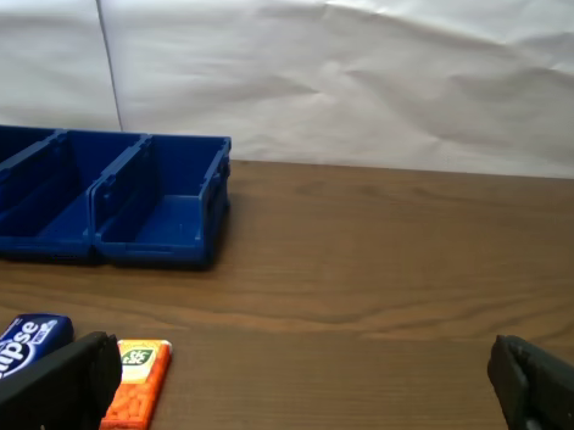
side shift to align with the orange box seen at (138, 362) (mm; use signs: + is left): +117
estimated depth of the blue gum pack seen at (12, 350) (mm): 259
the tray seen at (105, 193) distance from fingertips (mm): 318
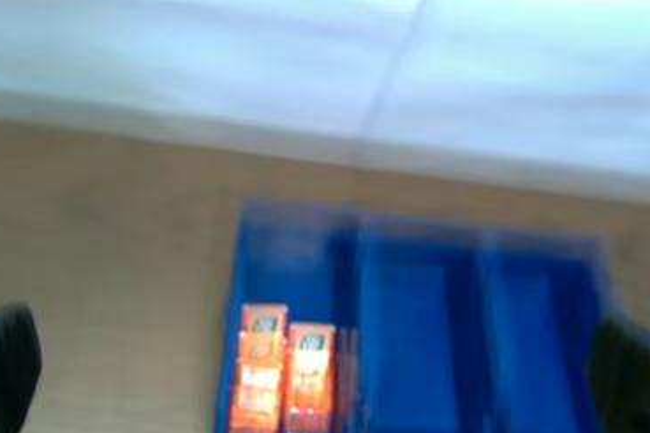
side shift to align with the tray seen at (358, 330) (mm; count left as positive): -25
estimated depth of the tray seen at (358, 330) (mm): 395
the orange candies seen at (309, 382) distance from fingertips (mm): 361
